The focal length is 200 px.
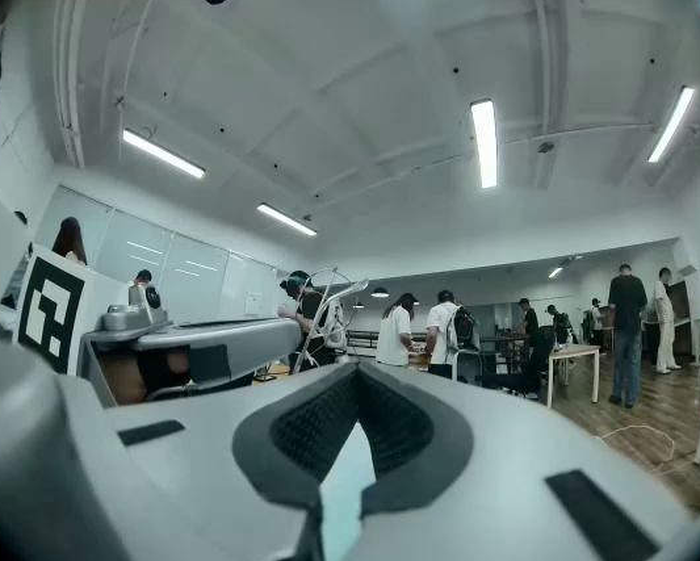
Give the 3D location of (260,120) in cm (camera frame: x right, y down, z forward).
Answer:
(-131.5, -228.2, 222.5)

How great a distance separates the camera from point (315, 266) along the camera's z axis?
17.325ft

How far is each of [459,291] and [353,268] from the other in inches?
140.02

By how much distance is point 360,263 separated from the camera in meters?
4.445

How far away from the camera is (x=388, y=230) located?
414.8cm

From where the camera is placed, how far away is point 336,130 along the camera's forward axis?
96.30 inches

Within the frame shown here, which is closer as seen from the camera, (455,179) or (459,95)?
(459,95)

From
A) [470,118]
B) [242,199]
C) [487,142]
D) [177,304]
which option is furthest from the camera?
[242,199]

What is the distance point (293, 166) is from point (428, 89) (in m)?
2.419

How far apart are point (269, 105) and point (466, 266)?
12.716 ft

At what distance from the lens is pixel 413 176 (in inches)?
121.12

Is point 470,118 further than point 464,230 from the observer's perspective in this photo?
No

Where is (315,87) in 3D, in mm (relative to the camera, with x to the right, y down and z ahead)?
(-449, -2373, 1815)

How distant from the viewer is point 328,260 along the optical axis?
5.018 metres

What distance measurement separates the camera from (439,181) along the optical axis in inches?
120.85

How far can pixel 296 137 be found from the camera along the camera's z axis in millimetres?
2550

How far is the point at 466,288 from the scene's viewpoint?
5.586 metres

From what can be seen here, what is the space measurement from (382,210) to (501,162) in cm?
252.7

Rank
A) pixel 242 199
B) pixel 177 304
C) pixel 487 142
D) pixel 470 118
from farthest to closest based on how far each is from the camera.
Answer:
1. pixel 242 199
2. pixel 177 304
3. pixel 470 118
4. pixel 487 142

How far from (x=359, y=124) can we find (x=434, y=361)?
309.4cm

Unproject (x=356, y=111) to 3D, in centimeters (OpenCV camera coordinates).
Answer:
(7.0, -225.7, 213.0)

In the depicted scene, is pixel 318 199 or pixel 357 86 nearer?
pixel 357 86

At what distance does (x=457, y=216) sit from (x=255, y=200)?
4.130m
